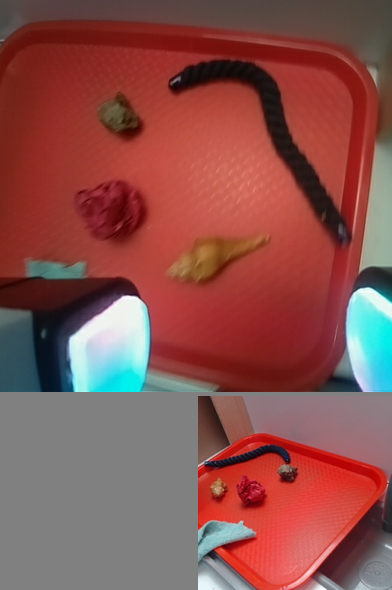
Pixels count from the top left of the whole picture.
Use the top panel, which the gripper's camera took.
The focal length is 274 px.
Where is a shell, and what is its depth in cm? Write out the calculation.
Location: (212, 257)
Edge pixels: (207, 237), (224, 265)
Size in pixels = sqrt((224 - 207)^2 + (265 - 237)^2) = 33 px
Actual size: about 2.7 cm
Depth = focal length * actual size / size in pixels = 274 * 2.7 / 33 = 22.4 cm
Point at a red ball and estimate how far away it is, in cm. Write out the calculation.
Location: (109, 209)
Edge pixels: (83, 221), (143, 199)
Size in pixels = sqrt((143 - 83)^2 + (221 - 199)^2) = 64 px
Actual size: about 5.0 cm
Depth = focal length * actual size / size in pixels = 274 * 5.0 / 64 = 21.4 cm
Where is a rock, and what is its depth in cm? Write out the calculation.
Location: (117, 114)
Edge pixels: (107, 100), (128, 131)
Size in pixels = sqrt((128 - 107)^2 + (131 - 100)^2) = 37 px
Actual size: about 3.1 cm
Depth = focal length * actual size / size in pixels = 274 * 3.1 / 37 = 23.0 cm
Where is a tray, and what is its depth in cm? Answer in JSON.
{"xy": [232, 327], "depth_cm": 22.7}
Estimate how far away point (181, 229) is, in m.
0.239
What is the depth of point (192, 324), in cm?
22.8
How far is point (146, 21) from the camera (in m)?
0.256
